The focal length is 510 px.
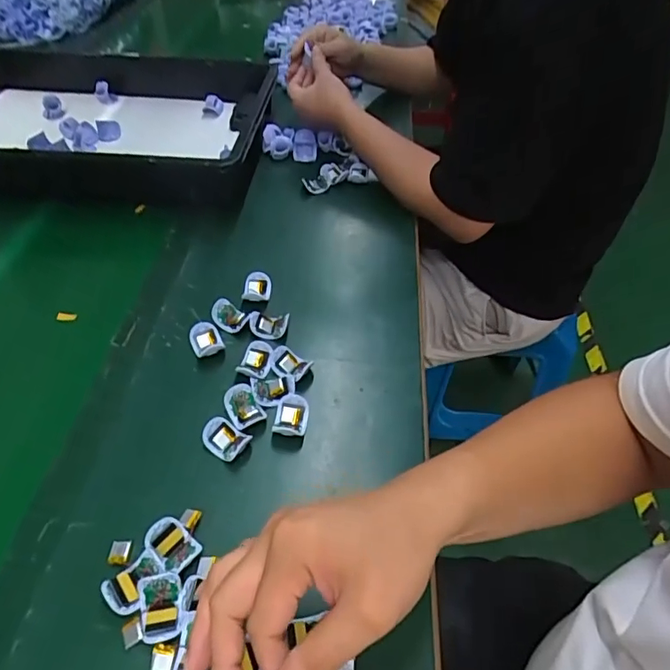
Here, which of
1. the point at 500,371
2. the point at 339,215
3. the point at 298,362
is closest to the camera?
the point at 298,362

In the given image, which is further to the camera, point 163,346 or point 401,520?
point 163,346

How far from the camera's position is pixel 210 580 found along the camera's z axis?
29.9 centimetres

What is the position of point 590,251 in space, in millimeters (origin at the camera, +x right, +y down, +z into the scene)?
(420, -138, 844)

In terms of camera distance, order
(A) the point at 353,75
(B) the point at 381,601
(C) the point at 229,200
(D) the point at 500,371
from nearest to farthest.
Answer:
(B) the point at 381,601 < (C) the point at 229,200 < (A) the point at 353,75 < (D) the point at 500,371

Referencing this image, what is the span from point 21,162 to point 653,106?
880 millimetres

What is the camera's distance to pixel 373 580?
25.3 centimetres

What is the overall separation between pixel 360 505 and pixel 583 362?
4.696ft

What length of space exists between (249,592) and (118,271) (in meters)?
0.65

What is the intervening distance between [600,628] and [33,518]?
1.424 feet

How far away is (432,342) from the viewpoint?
90.8 centimetres

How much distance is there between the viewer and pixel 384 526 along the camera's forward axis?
0.912ft

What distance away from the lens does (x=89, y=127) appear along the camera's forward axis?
0.81 m

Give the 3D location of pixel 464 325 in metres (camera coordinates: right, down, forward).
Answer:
(0.216, -0.016, 0.856)

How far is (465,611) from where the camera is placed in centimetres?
52.9

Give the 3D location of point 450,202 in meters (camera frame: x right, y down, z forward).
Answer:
(0.177, -0.203, 0.778)

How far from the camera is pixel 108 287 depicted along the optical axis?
812mm

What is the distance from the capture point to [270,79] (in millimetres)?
771

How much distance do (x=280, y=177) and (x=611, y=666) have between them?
66.4 centimetres

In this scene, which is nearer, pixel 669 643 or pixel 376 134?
pixel 669 643

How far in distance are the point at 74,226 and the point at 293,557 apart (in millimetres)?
666

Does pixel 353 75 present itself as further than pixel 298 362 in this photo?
Yes

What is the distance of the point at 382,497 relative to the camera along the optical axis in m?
0.30
